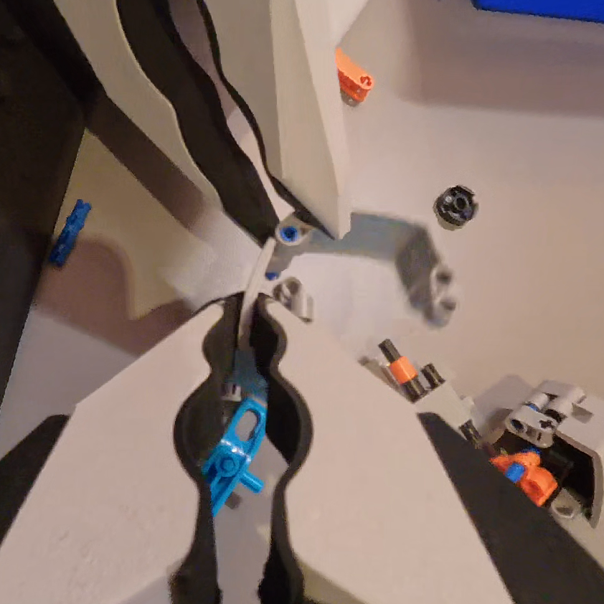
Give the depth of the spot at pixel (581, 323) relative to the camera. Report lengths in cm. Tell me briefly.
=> 25.4 centimetres.
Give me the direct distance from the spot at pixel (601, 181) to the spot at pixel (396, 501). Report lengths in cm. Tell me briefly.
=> roughly 24.6 centimetres
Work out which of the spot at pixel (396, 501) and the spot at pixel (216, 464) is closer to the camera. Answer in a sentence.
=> I'd say the spot at pixel (396, 501).
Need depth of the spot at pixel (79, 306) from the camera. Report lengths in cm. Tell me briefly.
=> Around 18.9 centimetres.
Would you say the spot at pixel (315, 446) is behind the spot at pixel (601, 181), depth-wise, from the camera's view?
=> nope
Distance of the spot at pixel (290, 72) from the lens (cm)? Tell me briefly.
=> Depth: 13.1 centimetres.
